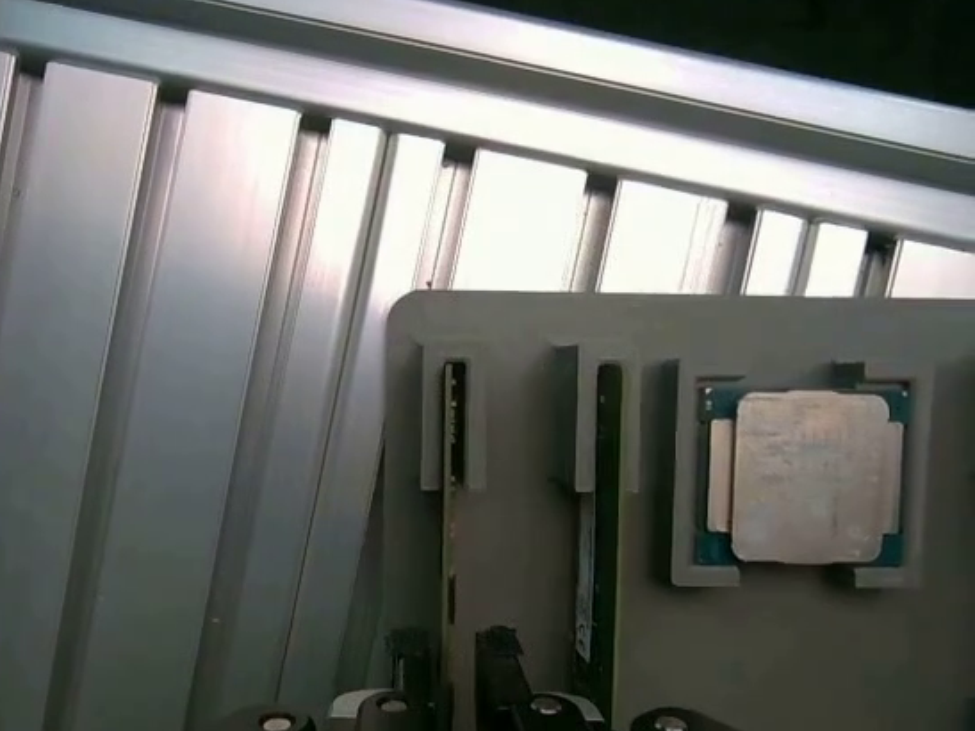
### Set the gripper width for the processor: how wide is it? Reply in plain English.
Something like 0.05 metres.

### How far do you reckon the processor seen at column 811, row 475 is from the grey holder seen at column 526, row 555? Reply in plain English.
Around 0.07 metres.

